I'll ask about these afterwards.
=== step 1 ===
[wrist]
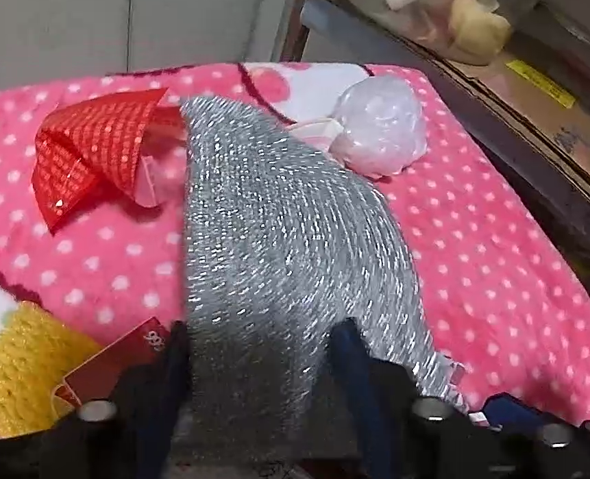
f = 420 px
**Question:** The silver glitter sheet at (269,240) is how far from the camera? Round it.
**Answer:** The depth is 5in.

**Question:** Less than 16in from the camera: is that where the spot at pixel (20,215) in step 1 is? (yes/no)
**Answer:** Yes.

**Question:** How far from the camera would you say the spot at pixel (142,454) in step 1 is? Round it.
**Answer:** I'd say 3in.

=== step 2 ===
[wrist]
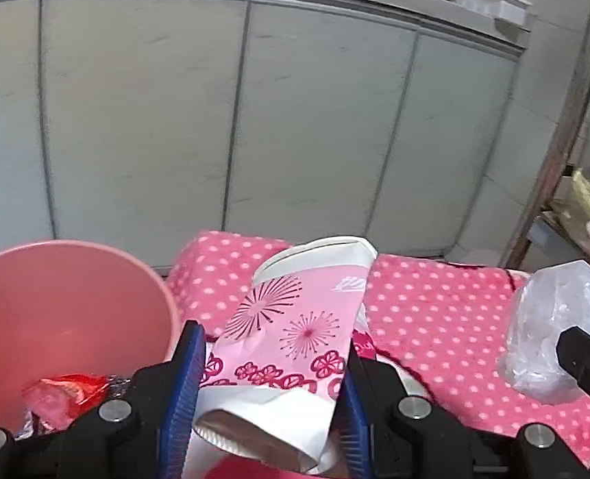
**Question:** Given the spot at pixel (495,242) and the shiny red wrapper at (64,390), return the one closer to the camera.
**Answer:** The shiny red wrapper at (64,390), by the look of it.

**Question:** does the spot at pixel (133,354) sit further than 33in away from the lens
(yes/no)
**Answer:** No.

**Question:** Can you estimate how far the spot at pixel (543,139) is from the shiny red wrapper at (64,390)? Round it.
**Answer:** It's about 45in.

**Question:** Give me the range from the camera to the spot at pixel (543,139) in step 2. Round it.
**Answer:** 38in or so.

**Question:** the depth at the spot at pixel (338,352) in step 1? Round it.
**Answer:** Depth: 4in.

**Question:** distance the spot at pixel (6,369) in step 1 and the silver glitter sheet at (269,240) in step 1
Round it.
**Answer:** I'd say 4in.

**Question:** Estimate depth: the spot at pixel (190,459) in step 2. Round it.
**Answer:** The spot at pixel (190,459) in step 2 sits about 9in away.

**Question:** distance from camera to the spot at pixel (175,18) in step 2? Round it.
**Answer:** It's about 27in away.

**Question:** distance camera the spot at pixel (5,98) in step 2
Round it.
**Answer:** Approximately 25in.

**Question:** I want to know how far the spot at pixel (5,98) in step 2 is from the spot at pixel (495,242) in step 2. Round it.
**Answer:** Just about 51in.

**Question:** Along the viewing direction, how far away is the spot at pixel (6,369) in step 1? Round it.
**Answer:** About 5in.

